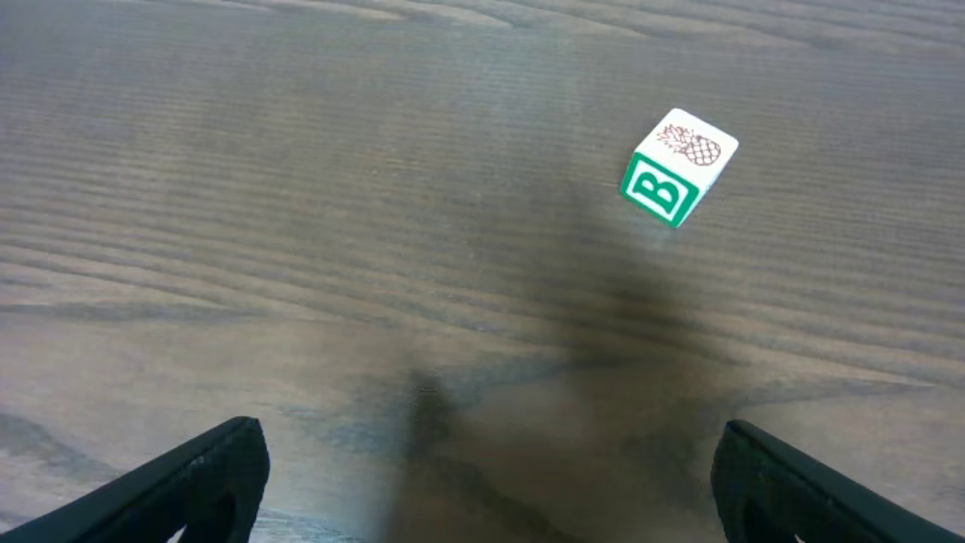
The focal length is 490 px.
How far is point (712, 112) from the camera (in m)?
0.239
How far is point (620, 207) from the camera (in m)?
0.215
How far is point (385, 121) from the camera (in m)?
0.240
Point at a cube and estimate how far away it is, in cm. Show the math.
Pixel: (682, 156)
Endpoints: (646, 208), (704, 122)
Span in pixels = √((704 - 646)² + (208 - 122)²) = 104 px
True span ≈ 4.0 cm
Depth = focal length · true span / span in pixels = 490 · 4.0 / 104 = 18.8 cm
